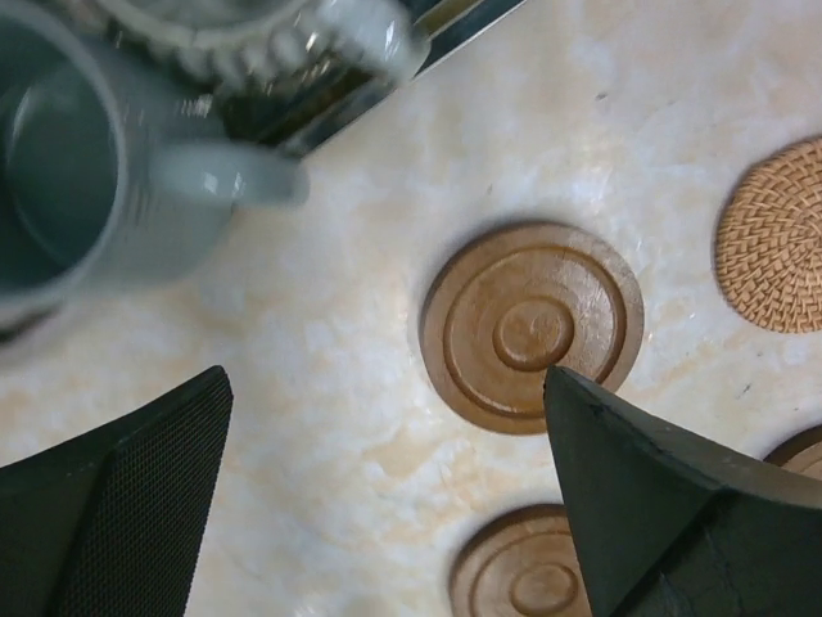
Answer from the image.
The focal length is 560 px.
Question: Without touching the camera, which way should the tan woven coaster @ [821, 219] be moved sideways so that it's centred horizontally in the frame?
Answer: left

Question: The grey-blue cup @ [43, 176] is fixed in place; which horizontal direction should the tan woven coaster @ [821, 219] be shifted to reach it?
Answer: left

